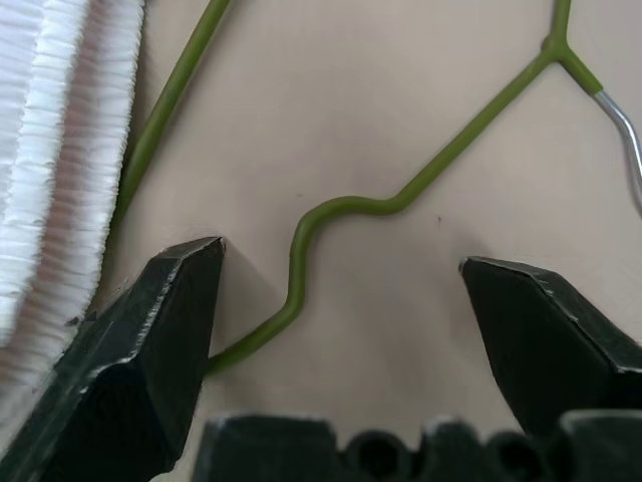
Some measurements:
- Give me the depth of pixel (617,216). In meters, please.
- about 0.126 m
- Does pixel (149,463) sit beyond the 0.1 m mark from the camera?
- no
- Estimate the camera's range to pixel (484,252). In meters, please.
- about 0.116 m
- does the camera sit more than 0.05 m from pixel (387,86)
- yes
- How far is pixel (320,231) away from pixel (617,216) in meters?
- about 0.097 m
